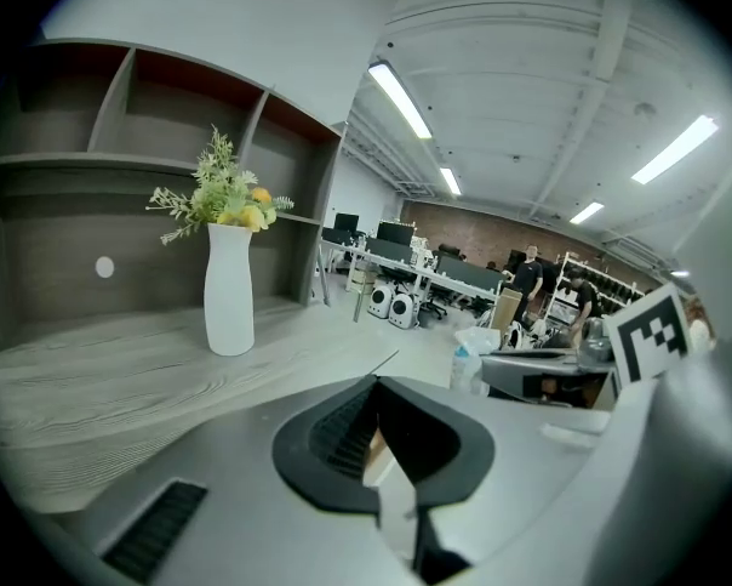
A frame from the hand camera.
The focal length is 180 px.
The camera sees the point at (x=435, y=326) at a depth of 101.6 inches.
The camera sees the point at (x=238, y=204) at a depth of 8.9 inches.
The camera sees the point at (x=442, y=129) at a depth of 81.2 inches.
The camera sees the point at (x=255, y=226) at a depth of 10.4 inches.
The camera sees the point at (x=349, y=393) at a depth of 3.4 inches.
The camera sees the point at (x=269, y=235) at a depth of 21.0 inches.
